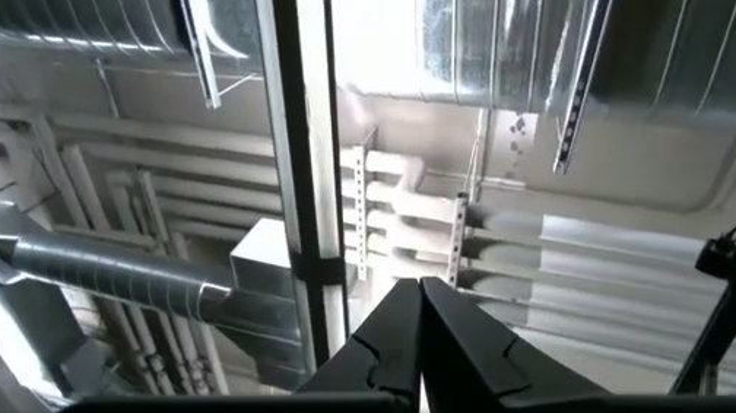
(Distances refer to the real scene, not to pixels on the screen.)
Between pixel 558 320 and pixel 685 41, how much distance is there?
1529 mm

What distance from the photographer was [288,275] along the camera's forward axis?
2109 mm

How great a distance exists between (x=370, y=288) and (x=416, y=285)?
8.498 ft

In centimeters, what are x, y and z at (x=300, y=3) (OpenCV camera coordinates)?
(-17.3, -52.0, 122.9)

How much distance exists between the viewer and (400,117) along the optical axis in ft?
6.988

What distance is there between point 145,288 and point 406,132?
1593mm

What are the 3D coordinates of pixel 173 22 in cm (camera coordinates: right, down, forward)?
(-75.2, -71.0, 185.7)

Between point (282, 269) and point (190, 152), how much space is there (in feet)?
2.878

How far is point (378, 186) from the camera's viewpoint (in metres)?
2.294

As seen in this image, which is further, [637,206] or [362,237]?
[362,237]

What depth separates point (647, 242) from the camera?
209.3 centimetres

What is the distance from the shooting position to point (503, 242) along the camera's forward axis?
2325 mm

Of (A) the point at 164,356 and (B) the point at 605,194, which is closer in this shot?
(B) the point at 605,194

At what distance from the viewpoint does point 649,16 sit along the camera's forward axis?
133.1 cm

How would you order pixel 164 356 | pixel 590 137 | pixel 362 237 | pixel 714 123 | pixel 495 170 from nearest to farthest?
pixel 714 123
pixel 590 137
pixel 495 170
pixel 362 237
pixel 164 356

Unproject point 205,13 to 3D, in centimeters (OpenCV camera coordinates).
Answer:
(-59.2, -70.2, 175.1)

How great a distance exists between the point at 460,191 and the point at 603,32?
3.327 ft

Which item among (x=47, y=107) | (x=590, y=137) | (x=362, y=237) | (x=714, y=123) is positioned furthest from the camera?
(x=47, y=107)

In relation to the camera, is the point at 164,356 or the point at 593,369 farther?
the point at 164,356

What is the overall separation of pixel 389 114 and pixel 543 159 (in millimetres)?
710

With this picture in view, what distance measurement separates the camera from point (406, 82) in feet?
5.395

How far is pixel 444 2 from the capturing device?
1.445 m

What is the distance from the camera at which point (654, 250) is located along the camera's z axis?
6.884ft
